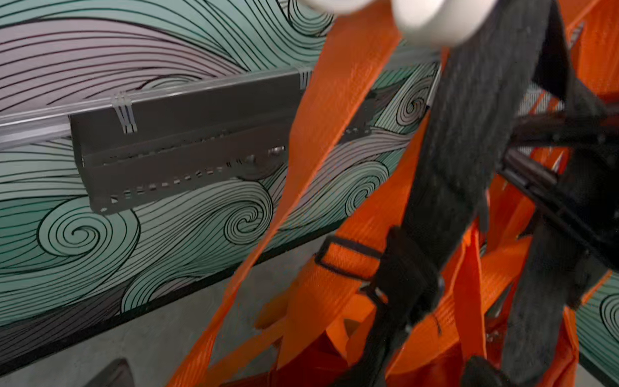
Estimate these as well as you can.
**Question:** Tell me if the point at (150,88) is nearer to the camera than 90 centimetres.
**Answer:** yes

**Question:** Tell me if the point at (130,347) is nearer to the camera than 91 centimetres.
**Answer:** yes

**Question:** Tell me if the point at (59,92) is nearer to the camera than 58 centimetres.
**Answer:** yes

